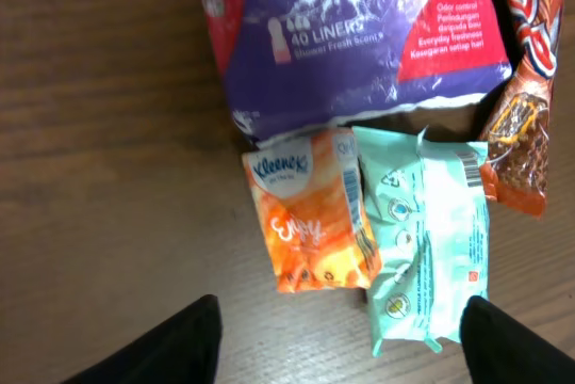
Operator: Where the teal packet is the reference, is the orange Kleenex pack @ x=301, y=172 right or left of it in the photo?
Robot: Left.
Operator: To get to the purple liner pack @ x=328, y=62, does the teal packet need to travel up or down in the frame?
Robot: Up.
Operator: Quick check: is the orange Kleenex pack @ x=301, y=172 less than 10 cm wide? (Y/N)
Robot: Y.
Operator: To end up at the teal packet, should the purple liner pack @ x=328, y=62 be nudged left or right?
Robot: Right.
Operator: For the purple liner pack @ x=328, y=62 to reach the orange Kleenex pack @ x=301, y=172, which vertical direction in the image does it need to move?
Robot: Down.
